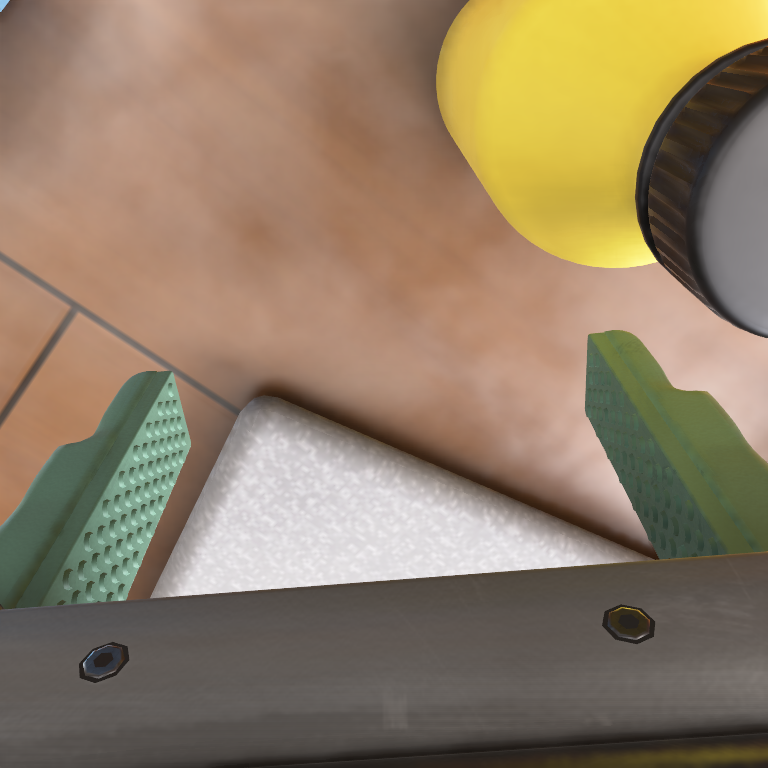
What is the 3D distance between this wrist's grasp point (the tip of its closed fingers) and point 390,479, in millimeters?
65

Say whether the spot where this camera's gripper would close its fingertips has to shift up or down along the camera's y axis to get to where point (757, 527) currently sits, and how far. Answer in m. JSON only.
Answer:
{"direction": "down", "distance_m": 0.018}

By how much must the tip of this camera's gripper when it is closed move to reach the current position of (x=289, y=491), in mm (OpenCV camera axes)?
(-29, 32, 59)

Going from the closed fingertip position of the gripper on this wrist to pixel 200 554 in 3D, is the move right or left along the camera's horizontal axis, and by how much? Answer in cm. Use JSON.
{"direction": "left", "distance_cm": 5.9}

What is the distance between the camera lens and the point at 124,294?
21.2cm

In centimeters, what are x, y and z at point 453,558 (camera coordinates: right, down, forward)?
(2.3, 5.7, 23.6)

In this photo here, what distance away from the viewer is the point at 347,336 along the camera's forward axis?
0.219m

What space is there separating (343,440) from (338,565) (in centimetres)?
4.5

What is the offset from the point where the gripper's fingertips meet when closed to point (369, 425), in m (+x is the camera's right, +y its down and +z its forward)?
(-0.004, 0.012, 0.069)

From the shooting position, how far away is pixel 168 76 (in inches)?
7.30

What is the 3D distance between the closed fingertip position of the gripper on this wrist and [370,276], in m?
0.057

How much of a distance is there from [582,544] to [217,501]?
11.9 cm

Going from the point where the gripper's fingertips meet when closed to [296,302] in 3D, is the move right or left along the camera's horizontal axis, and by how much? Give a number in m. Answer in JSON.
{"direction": "left", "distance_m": 0.025}

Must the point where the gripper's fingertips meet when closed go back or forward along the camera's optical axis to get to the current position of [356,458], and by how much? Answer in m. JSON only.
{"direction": "forward", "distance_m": 0.056}

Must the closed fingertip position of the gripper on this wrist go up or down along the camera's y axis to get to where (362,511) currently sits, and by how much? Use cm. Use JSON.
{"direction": "down", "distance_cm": 3.8}

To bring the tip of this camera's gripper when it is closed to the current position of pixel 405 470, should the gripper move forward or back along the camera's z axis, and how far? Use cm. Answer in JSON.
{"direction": "forward", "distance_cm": 6.1}

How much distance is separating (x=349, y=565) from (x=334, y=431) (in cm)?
4.7

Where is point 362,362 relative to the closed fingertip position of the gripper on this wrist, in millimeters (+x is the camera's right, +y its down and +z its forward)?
(-6, -8, 59)

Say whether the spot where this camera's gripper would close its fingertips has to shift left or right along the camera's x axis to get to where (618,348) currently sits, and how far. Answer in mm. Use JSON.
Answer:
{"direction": "right", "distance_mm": 48}

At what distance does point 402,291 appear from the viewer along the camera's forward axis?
213mm
